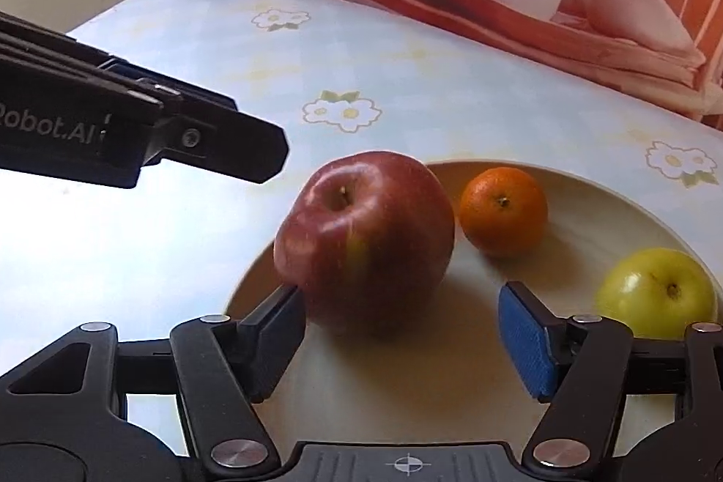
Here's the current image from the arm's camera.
Starting from the middle of the photo, should the arm slide right or left to touch the green apple at x=656, y=288? Return JSON.
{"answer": "right"}
Looking from the camera, should the label 'the green apple at x=656, y=288 is on the left of the red apple at x=363, y=242' be rejected? Return JSON.
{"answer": "yes"}
